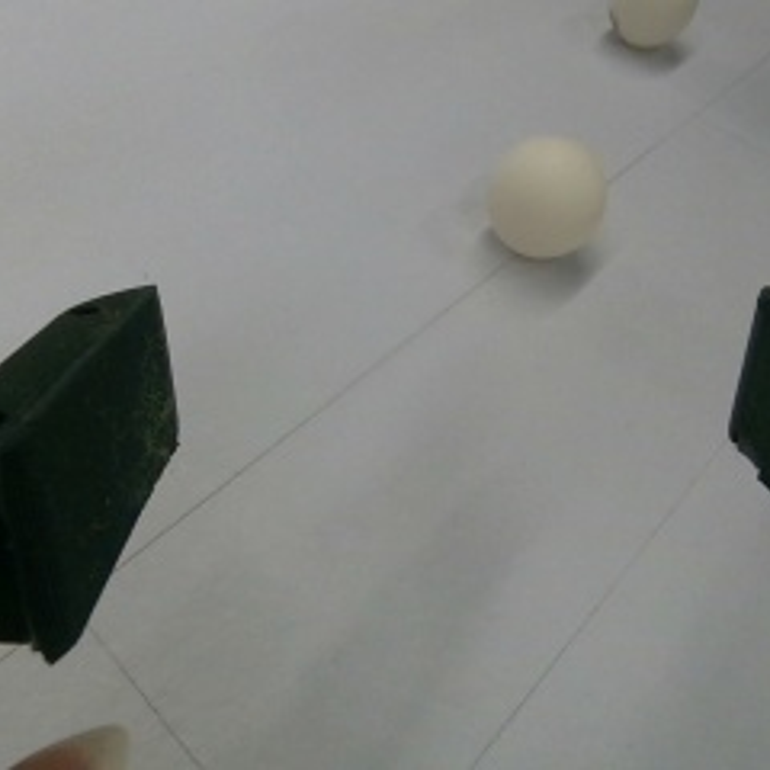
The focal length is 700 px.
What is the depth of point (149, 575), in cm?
17.1
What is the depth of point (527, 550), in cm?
18.4
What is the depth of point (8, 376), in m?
0.075
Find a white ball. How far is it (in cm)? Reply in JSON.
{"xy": [550, 190], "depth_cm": 21.8}
